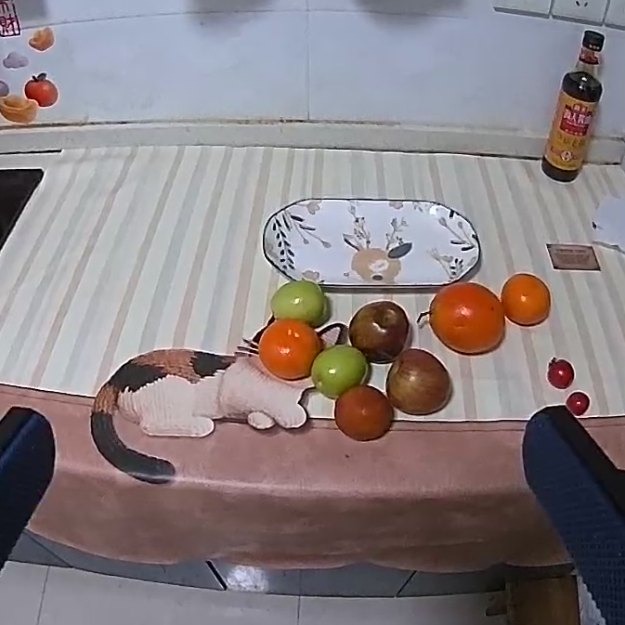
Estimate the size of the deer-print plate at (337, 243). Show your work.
True size ≈ 27.7 cm
Opposite edges: (263, 242), (479, 246)
Apparent size = √((479 - 263)² + (246 - 242)²) = 216 px
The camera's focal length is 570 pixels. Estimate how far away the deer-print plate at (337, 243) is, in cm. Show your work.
Distance = focal length × true size / apparent size = 570 × 27.7 / 216 = 73.1 cm
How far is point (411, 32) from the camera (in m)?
0.765
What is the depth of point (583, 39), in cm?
70.2
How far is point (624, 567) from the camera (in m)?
0.069
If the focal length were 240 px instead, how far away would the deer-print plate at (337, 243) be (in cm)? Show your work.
Distance = focal length × true size / apparent size = 240 × 27.7 / 216 = 30.8 cm
